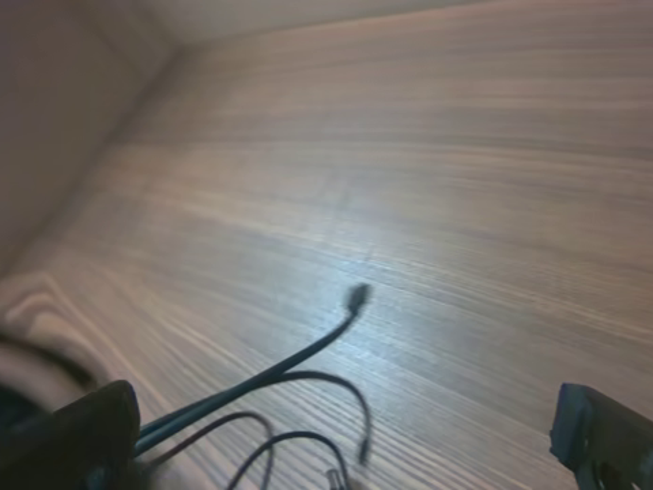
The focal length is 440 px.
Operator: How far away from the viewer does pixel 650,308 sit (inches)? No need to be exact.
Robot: about 11 inches
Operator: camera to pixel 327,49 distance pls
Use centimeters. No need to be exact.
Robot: about 68 centimeters
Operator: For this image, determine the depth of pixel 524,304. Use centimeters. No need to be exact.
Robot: about 34 centimeters
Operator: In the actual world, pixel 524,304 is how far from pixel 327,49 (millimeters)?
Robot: about 513 millimeters
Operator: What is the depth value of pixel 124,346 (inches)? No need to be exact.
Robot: about 22 inches
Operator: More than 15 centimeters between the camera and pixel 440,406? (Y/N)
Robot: Y
